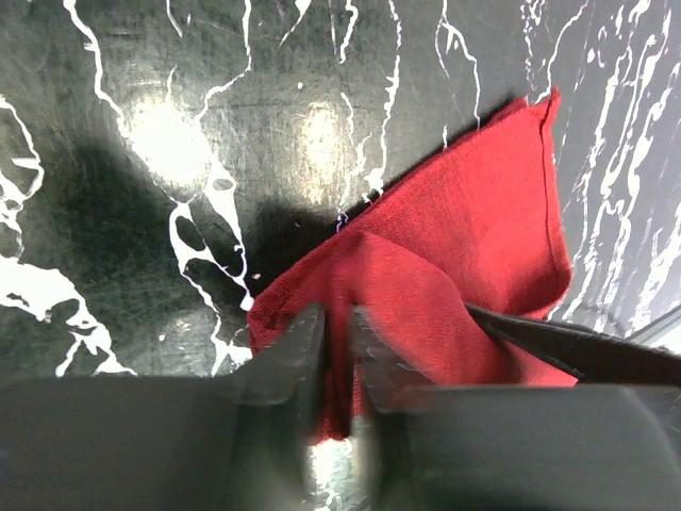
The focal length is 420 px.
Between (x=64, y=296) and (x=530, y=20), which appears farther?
(x=530, y=20)

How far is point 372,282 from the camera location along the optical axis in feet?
0.480

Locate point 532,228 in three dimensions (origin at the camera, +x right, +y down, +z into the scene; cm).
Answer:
(11.6, -1.9, 25.1)

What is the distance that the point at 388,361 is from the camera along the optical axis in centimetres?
9.2

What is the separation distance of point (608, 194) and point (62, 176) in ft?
1.102

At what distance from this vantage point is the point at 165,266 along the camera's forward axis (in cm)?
13.8

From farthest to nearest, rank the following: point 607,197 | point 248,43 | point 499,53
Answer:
1. point 607,197
2. point 499,53
3. point 248,43

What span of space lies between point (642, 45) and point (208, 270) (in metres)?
0.303

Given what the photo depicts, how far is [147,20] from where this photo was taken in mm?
113

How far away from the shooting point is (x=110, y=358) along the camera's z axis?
0.137m

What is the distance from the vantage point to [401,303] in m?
0.155

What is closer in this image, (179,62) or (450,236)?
(179,62)

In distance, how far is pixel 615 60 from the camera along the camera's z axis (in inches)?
9.94

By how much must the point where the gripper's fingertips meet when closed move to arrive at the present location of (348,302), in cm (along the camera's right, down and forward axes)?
(0.4, -0.5, -1.2)

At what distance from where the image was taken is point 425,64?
17.1 centimetres

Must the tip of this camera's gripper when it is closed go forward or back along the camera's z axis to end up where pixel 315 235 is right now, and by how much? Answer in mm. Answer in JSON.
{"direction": "forward", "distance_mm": 19}

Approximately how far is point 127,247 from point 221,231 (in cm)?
3.0

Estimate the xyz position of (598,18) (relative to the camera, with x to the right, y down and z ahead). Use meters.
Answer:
(0.143, -0.134, 0.229)

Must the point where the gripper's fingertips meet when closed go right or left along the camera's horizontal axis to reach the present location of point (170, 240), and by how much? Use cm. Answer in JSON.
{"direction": "left", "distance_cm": 5.4}

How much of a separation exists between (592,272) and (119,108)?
0.348 metres

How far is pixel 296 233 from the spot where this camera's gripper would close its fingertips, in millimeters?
36

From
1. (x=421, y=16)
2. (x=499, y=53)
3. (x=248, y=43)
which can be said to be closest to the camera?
(x=248, y=43)

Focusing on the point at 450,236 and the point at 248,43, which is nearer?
the point at 248,43

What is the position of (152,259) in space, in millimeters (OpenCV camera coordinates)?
(-62, 0, 134)

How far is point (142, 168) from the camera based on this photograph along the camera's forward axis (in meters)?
0.124

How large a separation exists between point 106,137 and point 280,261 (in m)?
0.072

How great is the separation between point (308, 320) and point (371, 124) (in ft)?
0.286
